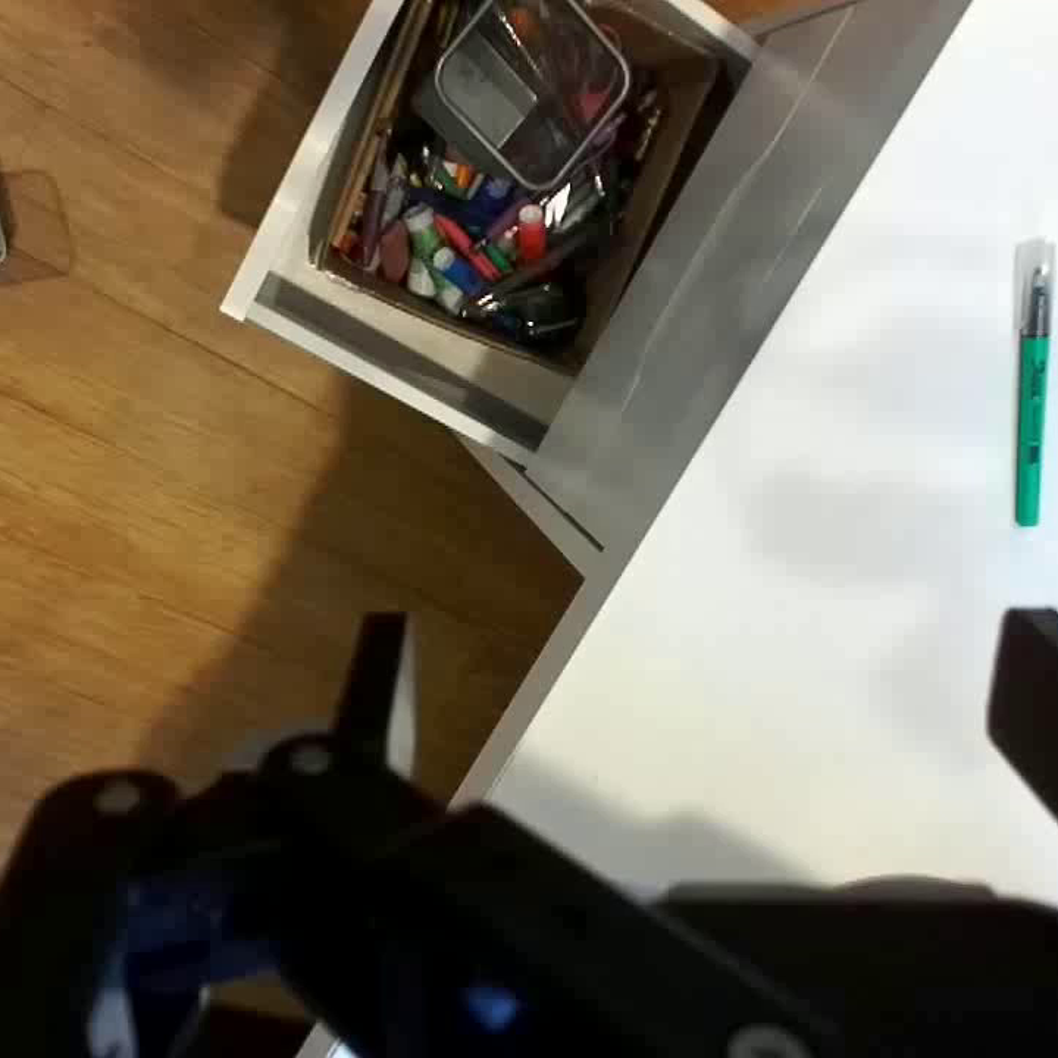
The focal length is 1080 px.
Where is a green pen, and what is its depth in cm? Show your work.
Location: (1038, 303)
Endpoints: (1023, 525), (1040, 249)
Apparent size = √((1040 − 1023)² + (525 − 249)²) = 277 px
Real size ≈ 12.8 cm
Distance = focal length × real size ÷ apparent size = 1080 × 12.8 ÷ 277 = 49.9 cm
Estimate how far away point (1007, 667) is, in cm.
15.7
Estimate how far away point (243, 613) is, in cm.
122.3
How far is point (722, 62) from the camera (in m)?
0.713
